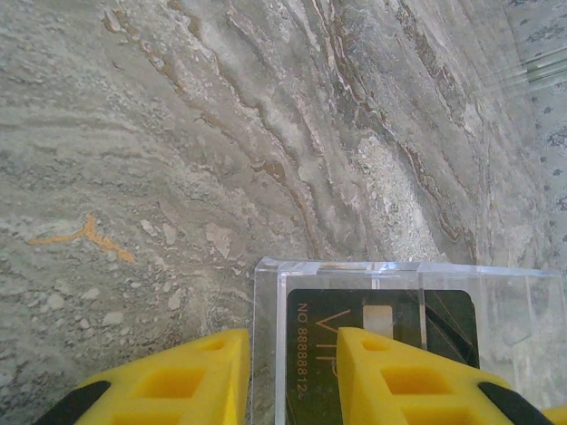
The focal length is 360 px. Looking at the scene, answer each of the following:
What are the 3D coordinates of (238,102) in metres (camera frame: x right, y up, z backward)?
(-0.015, 0.036, -0.116)

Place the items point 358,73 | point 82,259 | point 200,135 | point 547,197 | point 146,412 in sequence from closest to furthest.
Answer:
1. point 146,412
2. point 82,259
3. point 200,135
4. point 358,73
5. point 547,197

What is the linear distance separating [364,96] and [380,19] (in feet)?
0.200

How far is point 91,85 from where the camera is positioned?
84 millimetres

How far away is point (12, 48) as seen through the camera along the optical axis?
2.89 inches

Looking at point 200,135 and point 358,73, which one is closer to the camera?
point 200,135

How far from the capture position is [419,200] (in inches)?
8.21

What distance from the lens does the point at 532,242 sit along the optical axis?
1.426 ft

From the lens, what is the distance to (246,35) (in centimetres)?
12.3

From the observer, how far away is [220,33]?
0.115 m

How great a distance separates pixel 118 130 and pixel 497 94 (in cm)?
43.7

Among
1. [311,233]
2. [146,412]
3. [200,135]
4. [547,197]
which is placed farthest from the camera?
[547,197]

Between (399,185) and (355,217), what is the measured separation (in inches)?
1.98

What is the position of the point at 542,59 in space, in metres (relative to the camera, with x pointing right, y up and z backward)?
(0.454, 0.268, -0.611)

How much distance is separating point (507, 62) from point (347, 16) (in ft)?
1.363

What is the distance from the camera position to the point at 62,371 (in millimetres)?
72

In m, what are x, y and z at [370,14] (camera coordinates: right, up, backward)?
(0.048, 0.109, -0.193)

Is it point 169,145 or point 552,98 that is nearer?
point 169,145

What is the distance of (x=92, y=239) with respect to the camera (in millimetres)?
80

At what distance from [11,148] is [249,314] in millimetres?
73

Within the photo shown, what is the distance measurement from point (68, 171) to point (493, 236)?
1.096ft

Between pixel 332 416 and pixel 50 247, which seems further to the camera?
pixel 332 416

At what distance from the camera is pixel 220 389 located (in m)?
0.062
